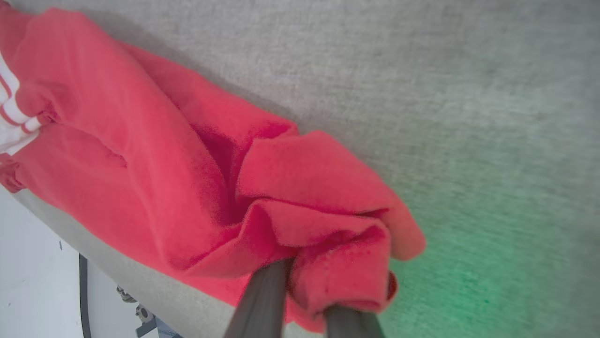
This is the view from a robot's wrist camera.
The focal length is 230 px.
1. Tell me the distance from the viewpoint to the surface at (461, 315). (Unit: meters) Return JSON.
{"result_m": 0.083}
2. From this vantage point, how far off is the surface at (491, 41) in meters? Return JSON.
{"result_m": 0.069}
3. Any idea how far the surface at (377, 162) is from the surface at (505, 71) in meters? Return JSON.
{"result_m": 0.048}
4. What's the depth of the surface at (400, 136) in this frame in meters? Return JSON.
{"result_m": 0.082}
